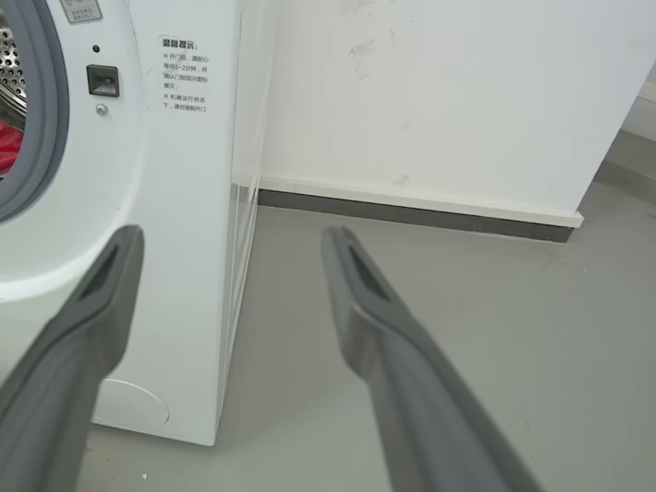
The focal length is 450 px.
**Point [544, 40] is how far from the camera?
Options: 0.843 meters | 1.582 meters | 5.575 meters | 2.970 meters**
0.843 meters

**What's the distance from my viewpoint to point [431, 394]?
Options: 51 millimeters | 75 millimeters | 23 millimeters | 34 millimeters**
75 millimeters

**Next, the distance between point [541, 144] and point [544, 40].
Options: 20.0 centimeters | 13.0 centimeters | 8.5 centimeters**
20.0 centimeters

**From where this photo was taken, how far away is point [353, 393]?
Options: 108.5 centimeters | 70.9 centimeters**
70.9 centimeters

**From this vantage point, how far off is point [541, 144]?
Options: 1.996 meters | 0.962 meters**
0.962 meters

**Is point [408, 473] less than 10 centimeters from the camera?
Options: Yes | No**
Yes

